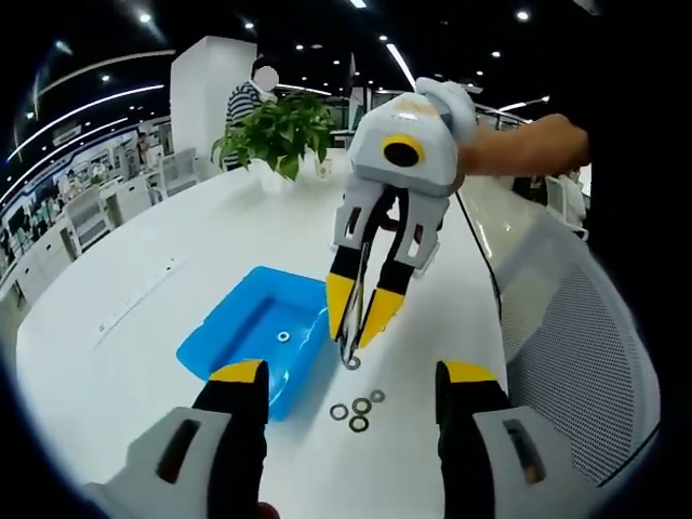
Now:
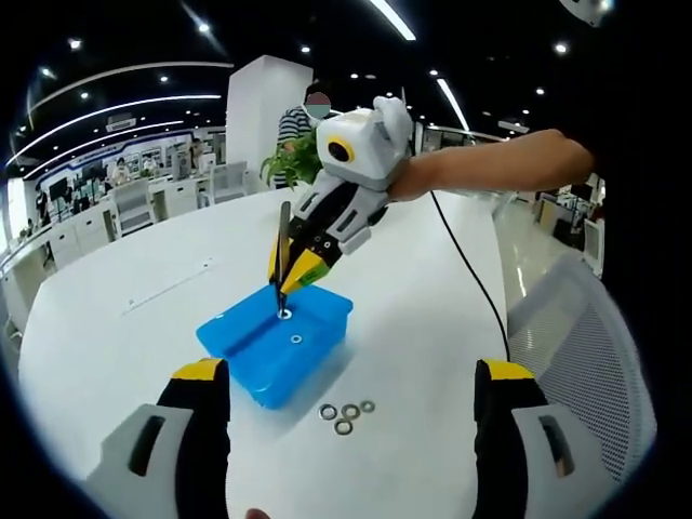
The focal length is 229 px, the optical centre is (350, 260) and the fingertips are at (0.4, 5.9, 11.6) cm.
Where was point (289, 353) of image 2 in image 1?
[281, 353]
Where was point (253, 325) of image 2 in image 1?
[235, 328]
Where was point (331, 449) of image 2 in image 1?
[346, 449]
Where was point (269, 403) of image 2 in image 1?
[279, 414]
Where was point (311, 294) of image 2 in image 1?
[286, 282]
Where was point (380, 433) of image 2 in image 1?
[396, 423]
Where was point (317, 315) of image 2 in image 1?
[298, 305]
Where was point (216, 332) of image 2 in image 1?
[198, 344]
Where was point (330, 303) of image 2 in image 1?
[308, 289]
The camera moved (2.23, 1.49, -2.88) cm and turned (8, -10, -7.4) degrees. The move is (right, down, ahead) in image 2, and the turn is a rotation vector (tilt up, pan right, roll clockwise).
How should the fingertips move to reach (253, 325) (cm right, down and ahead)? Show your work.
In image 1: (235, 328)
Lens distortion: large, but it has little effect on this depth
Corrected for the turn = (235, 328) rotated by (-8, 10, 7.4) degrees = (268, 345)
Parallax in y = 345 - 325 = 20 px
Pixels from centre = 345 - 260 = 85 px
Depth = (focal length * move down - pixels from centre * move ahead) / parallax = (229 * 1.49 - 85 * (-2.88)) / 20 = (341.21 - (-244.8)) / 20 = 586.01 / 20 = 29.3 cm
Right of the camera: about -13.7 cm
Down from the camera: about 9.2 cm
From the fingertips = (right, down, depth) - fingertips = (-13.7, 9.2, 29.3) - (0.4, 5.9, 11.6) = (-14.1, 3.3, 17.7) cm
Between the fingers? no
